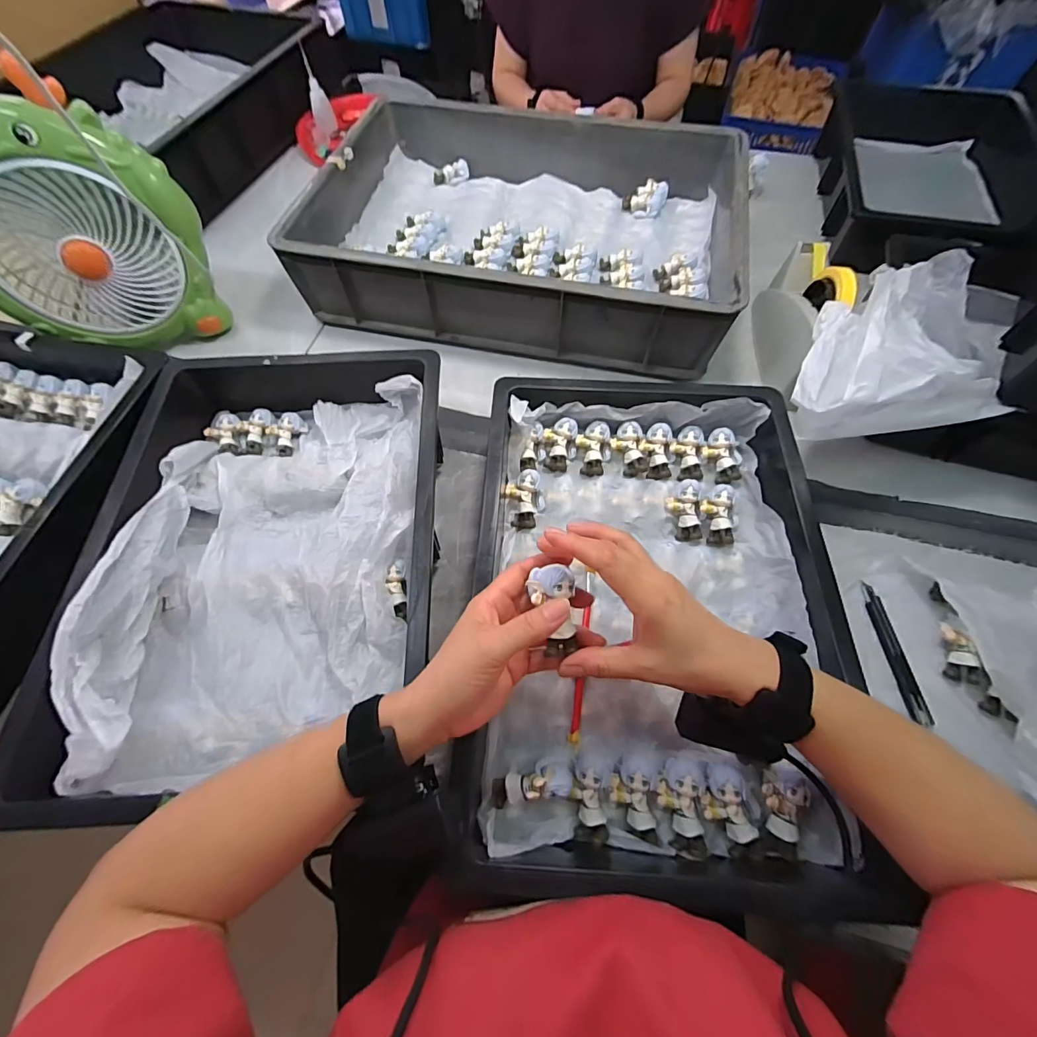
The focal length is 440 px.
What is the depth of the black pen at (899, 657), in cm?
42.6
